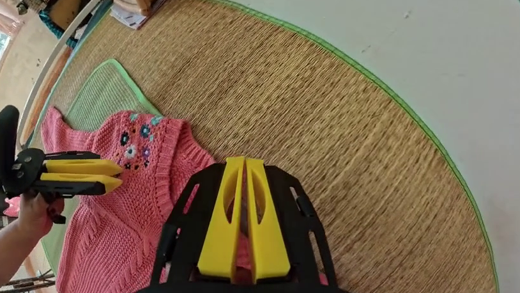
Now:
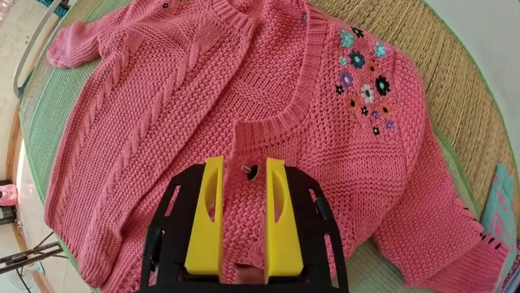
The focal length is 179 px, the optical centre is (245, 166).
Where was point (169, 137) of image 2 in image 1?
out of view
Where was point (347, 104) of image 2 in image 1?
out of view
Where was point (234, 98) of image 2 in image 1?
hidden
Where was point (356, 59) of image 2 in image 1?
hidden
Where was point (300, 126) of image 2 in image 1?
out of view
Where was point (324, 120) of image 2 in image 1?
out of view
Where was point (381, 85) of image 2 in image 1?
out of view
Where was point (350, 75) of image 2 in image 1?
out of view
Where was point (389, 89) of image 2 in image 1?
out of view
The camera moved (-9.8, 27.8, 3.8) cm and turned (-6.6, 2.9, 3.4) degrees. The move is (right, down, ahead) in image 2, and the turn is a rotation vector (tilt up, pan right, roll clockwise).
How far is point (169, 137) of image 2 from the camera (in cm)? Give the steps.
In image 1: out of view, so can't triangulate
Estimated depth ≈ 23.7 cm
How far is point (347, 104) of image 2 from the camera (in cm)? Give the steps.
In image 1: out of view, so can't triangulate
Estimated depth ≈ 19.7 cm
